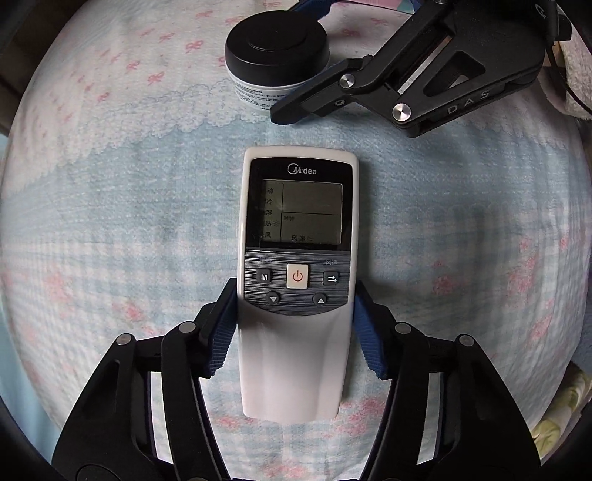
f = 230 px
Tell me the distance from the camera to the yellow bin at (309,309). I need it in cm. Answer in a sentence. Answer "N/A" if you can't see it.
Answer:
N/A
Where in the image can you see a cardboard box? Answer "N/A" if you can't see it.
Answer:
N/A
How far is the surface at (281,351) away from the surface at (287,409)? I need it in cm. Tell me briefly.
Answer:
Roughly 4.5 cm.
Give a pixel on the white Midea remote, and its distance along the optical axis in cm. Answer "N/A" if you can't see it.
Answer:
(296,370), 10.6 cm
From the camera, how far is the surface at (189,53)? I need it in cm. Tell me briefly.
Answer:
Roughly 12.8 cm.
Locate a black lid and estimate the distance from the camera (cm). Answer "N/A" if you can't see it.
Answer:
(278,48), 8.5 cm
